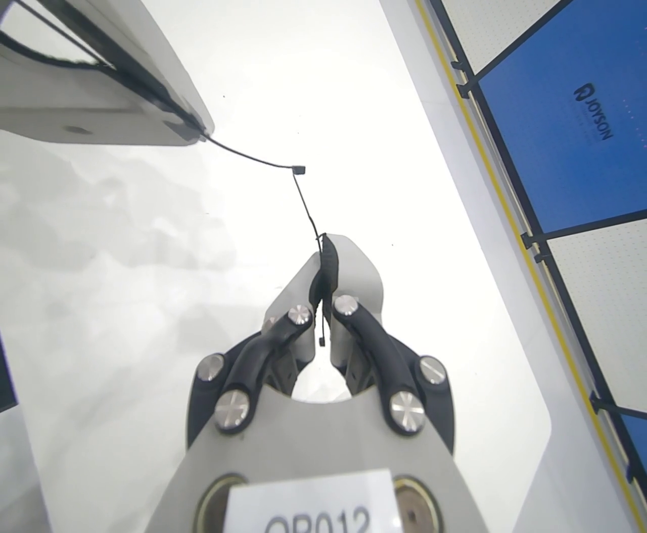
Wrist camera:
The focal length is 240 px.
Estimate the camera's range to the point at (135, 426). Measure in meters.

Roughly 0.161 meters

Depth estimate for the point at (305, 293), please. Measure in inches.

Roughly 3.8 inches

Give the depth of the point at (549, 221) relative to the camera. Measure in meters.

Roughly 1.972 meters

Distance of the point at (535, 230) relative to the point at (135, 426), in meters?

Roughly 2.788 meters

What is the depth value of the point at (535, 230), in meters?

Roughly 2.044 meters

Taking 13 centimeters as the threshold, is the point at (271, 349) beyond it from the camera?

No

